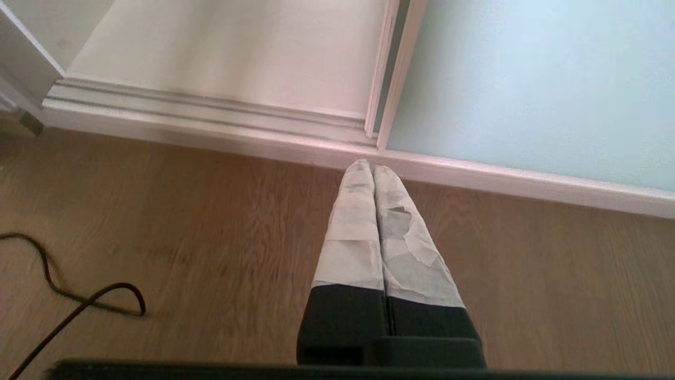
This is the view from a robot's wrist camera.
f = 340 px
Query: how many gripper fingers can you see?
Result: there are two gripper fingers.
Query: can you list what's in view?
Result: a sliding door with a pale panel, an open cabinet or closet, a wood-look floor, a dark cable and the gripper's taped fingers.
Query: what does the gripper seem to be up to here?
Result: maybe opening or closing a sliding door
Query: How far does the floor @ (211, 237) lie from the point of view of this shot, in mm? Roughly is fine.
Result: ~655mm
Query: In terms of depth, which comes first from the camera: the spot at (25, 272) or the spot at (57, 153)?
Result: the spot at (25, 272)
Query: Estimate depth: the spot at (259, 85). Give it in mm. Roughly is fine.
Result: ~745mm
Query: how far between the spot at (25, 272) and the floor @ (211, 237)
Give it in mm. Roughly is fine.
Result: ~324mm
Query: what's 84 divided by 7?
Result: it's 12
